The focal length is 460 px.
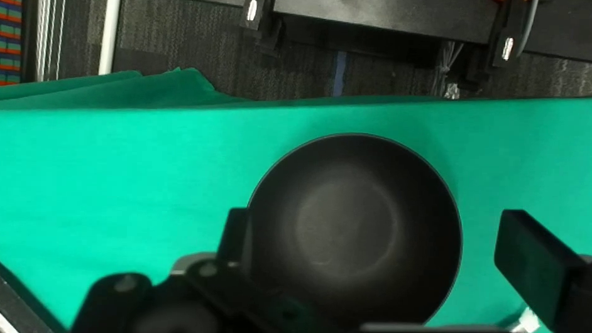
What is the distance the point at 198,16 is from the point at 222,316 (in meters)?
1.317

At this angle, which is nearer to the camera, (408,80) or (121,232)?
(121,232)

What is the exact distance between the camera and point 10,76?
1.210m

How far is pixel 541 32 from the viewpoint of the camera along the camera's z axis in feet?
1.466

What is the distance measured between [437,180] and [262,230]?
0.145m

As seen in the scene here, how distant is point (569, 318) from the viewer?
91 mm

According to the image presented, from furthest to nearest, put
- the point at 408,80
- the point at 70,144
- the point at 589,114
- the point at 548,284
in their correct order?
the point at 408,80 > the point at 70,144 > the point at 589,114 > the point at 548,284

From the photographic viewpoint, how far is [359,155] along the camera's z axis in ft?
1.235

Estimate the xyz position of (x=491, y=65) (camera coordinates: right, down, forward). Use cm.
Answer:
(18.1, -9.4, 43.0)

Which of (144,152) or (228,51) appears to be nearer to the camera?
(144,152)

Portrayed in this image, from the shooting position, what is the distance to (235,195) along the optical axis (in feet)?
1.379

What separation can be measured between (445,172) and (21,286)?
0.424m

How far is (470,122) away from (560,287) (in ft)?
0.943

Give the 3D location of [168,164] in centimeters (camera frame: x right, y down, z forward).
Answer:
(-11.8, -0.1, 42.2)

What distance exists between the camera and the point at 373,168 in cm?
38.8

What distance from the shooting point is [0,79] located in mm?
1177

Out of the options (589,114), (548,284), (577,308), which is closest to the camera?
(577,308)

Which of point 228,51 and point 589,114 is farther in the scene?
point 228,51

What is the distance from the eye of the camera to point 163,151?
1.377 ft

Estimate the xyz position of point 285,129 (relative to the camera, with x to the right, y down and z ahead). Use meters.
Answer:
(-0.009, -0.033, 0.406)

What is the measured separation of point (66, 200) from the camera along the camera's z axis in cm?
43.6

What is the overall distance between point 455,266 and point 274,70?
3.390 ft

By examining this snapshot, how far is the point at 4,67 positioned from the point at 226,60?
572mm
